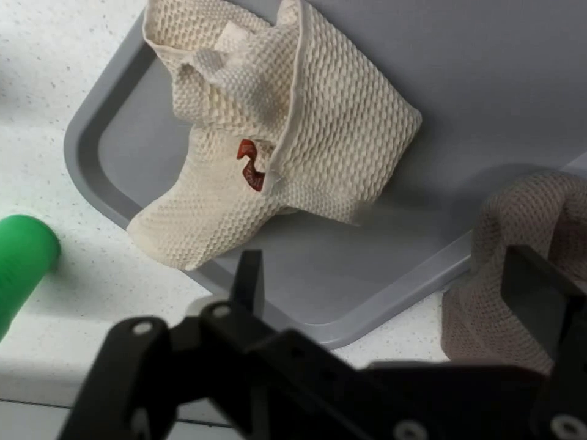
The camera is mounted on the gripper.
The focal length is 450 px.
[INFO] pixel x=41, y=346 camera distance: 0.507 meters
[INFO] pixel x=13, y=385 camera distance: 0.555 meters
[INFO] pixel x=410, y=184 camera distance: 0.344 meters
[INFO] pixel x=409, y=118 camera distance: 0.283 meters
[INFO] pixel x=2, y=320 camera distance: 0.343 meters
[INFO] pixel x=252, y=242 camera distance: 0.390 meters
